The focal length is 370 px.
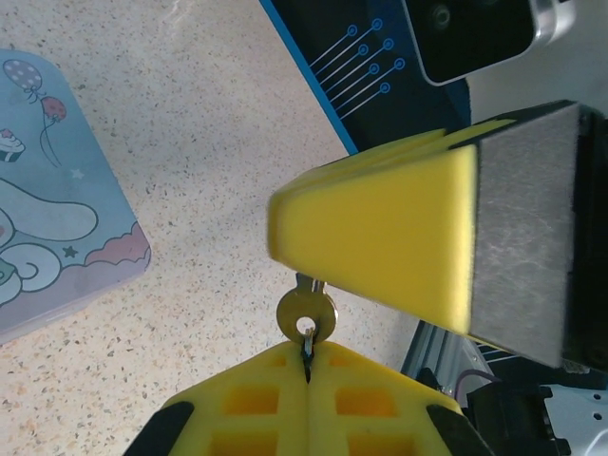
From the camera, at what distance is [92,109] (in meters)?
0.291

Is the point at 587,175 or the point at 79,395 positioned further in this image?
the point at 79,395

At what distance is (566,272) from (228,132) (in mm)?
372

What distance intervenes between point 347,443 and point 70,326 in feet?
0.733

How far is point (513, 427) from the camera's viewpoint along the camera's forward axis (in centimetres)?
34.0

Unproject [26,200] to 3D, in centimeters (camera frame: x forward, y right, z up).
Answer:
(16.0, -12.2, 1.2)

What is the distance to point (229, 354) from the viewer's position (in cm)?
29.3

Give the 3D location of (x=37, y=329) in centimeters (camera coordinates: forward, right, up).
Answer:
(20.6, -15.0, -5.7)

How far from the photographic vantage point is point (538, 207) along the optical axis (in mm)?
78

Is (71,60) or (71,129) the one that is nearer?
(71,129)

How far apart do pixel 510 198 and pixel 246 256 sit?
0.971ft

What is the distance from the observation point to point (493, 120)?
92 millimetres

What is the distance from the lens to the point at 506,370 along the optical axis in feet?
2.251

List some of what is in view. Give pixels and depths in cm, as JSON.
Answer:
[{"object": "key", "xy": [305, 313], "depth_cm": 8.8}]

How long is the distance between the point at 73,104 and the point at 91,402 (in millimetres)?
168

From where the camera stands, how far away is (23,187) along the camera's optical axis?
16.2 centimetres

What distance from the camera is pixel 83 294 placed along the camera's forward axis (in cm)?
16.3

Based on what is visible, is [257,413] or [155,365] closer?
[257,413]
